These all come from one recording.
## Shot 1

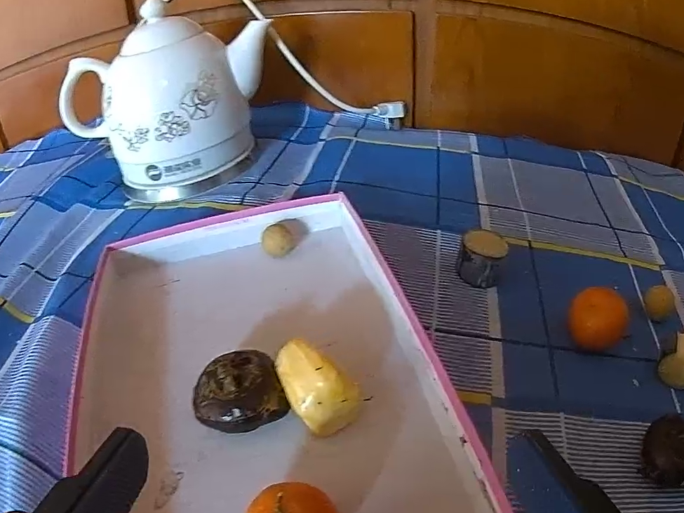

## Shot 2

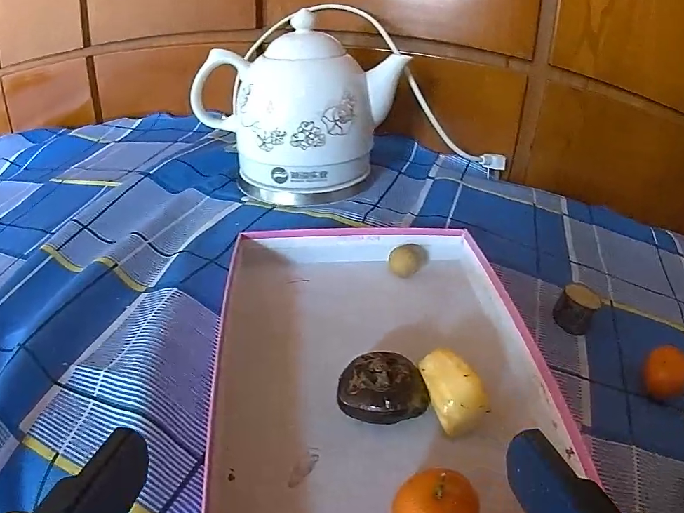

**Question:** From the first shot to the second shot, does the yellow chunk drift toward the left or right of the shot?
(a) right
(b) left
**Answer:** a

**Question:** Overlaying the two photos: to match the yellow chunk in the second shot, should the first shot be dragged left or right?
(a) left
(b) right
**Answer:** b

